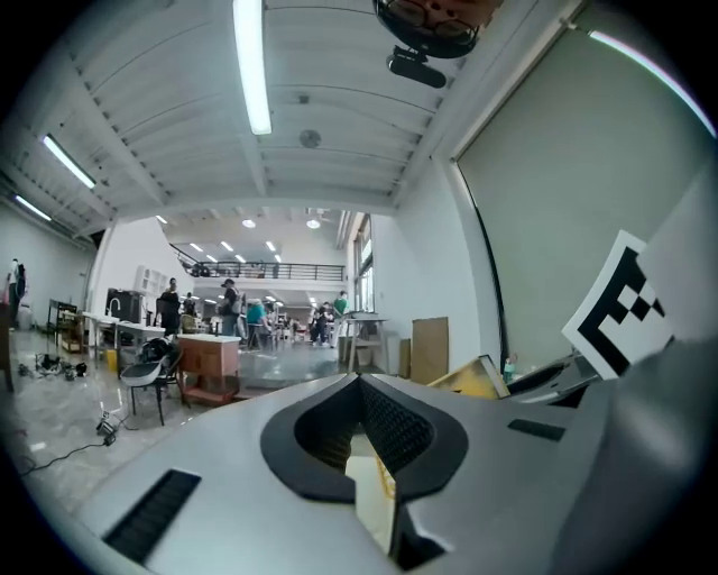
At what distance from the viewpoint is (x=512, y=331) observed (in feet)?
3.250

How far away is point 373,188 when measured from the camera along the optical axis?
2329mm

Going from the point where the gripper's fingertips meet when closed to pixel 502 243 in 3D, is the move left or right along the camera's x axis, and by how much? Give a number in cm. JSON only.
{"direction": "right", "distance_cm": 113.9}

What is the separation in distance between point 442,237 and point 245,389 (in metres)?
2.636

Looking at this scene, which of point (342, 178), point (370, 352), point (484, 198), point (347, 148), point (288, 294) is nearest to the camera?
point (484, 198)

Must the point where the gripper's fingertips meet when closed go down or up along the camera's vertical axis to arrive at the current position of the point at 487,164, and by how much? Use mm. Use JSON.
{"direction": "up", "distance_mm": 1150}

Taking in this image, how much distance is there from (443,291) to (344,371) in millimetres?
1745

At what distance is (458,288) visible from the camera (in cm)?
127.9

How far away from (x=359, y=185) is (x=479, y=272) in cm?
201.9

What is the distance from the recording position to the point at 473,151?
1.161 metres

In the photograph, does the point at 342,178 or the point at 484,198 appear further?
the point at 342,178

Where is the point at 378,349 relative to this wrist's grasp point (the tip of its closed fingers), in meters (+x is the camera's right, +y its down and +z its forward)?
(0.336, 0.883, 2.444)

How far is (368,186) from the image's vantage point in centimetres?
230.5

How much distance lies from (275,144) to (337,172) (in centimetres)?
86.1

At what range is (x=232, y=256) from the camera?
4.178m

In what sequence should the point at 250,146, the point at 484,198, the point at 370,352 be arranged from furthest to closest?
the point at 370,352
the point at 250,146
the point at 484,198

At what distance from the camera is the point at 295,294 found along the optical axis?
4616mm

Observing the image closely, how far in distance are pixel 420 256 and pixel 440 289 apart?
53.1 cm

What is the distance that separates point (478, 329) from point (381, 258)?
232.0cm

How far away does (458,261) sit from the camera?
1.272 m

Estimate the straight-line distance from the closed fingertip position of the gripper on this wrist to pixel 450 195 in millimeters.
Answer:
1723

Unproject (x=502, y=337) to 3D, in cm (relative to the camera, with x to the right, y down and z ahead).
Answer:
(113.6, 37.2, 106.3)

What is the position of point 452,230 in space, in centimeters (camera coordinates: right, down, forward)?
(84.0, -51.8, 132.7)

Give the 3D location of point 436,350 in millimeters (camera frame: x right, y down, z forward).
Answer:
(762, 579, 1473)

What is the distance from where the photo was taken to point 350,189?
233.8 centimetres

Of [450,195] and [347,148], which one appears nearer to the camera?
[450,195]

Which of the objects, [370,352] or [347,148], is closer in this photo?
[347,148]
